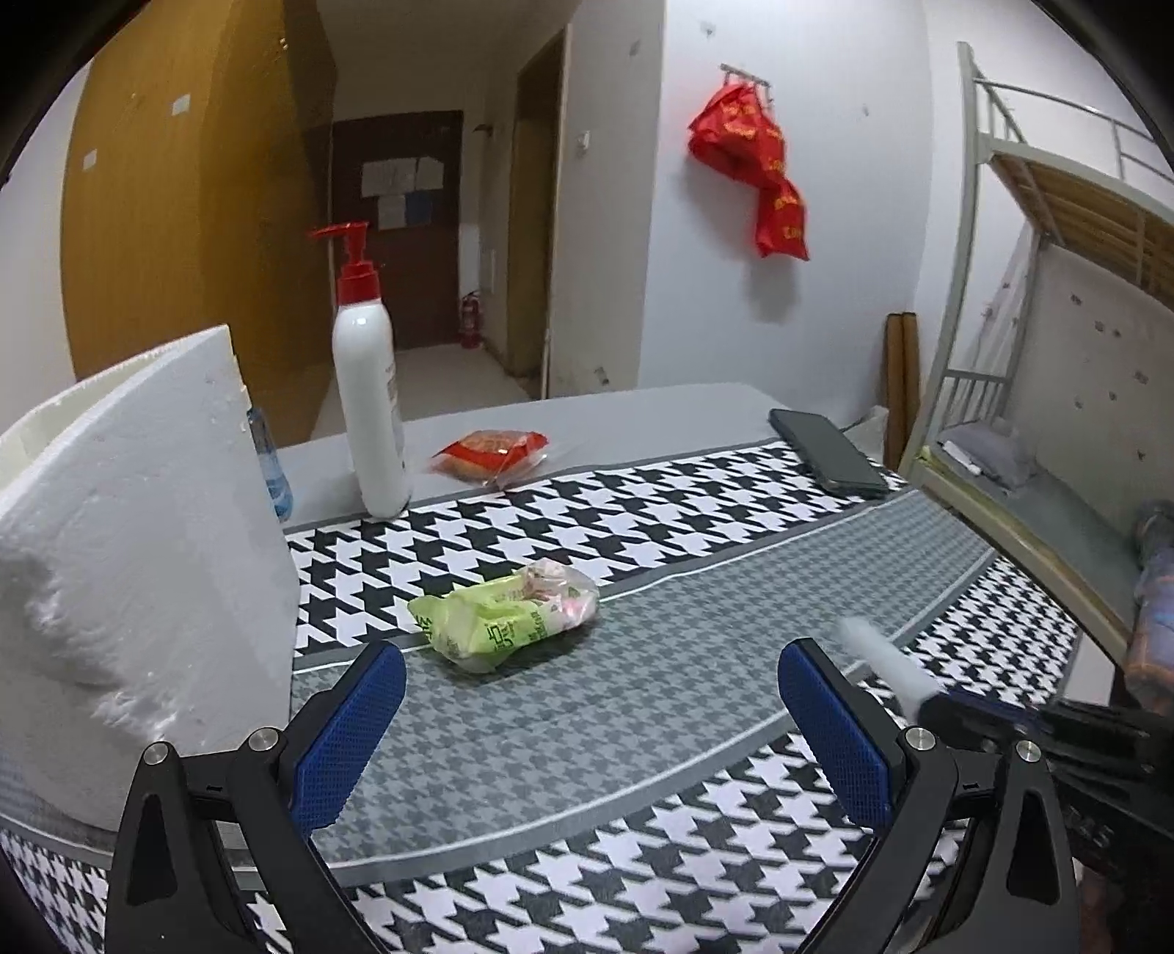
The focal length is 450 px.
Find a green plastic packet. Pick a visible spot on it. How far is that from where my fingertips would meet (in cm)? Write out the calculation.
Where the fingertips would meet: pixel (589, 628), depth: about 13.1 cm
Green plastic packet: pixel (483, 624), depth: about 18.8 cm
Forward = object depth - fingertip depth = 18.8 - 13.1 = 5.7 cm
Right of the fingertips: about -4.6 cm
Down from the fingertips: about 1.4 cm
Total distance = sqrt(forward^2 + right^2 + down^2) = sqrt(5.7^2 + (-4.6)^2 + 1.4^2) = 7.5 cm
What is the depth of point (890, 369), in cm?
177.5
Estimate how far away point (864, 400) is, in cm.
189.6
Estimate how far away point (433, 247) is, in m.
3.02
